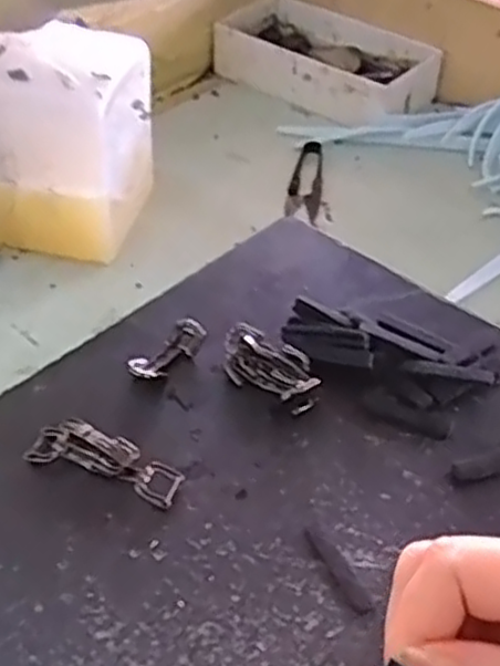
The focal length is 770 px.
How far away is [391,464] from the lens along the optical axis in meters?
0.38

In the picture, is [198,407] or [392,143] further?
[392,143]

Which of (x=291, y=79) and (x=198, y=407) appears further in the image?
(x=291, y=79)

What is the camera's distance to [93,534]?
1.124ft

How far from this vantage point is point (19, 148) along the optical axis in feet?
1.56

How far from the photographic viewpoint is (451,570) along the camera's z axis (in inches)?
7.50

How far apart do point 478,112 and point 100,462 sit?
46.2 centimetres

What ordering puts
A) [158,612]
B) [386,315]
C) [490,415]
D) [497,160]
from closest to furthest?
[158,612]
[490,415]
[386,315]
[497,160]

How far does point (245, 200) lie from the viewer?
59.9 cm

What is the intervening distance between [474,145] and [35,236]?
367 millimetres

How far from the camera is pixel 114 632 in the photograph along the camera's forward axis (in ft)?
1.01

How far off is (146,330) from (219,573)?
0.513 ft

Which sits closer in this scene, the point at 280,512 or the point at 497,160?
the point at 280,512

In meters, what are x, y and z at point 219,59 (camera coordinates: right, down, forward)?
(-0.027, -0.252, 0.737)

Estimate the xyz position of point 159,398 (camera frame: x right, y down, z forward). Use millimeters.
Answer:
(-46, 34, 402)

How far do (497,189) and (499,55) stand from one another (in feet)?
0.46

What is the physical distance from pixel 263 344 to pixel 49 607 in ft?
0.57

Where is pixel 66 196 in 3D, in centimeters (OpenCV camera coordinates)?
(-11.4, -8.5, 49.7)

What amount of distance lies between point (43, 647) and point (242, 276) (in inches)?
9.91

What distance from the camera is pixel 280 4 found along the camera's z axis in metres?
0.77

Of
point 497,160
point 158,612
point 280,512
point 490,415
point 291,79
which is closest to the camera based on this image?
point 158,612

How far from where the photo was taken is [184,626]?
1.019ft

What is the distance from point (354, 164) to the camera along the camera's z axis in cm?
64.4
